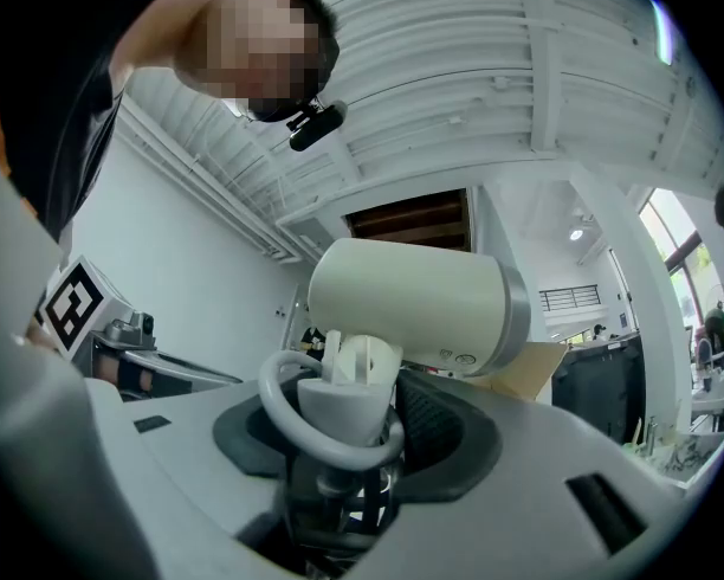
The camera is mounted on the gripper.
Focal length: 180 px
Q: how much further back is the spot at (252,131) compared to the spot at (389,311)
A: 1.1 m.
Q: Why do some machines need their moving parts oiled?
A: Oil reduces friction, so the parts move smoothly and wear out more slowly.
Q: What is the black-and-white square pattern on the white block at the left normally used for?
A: Helping cameras track position
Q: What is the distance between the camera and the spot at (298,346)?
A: 2.9 m.
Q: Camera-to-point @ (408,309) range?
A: 0.1 m.
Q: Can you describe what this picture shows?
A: It is a fisheye view from a grey gripper with a pale cylindrical object in front of it, in a white-walled room with a high beamed ceiling and a person with a blurred face leaning in at the upper left.
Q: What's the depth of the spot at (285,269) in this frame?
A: 2.8 m.
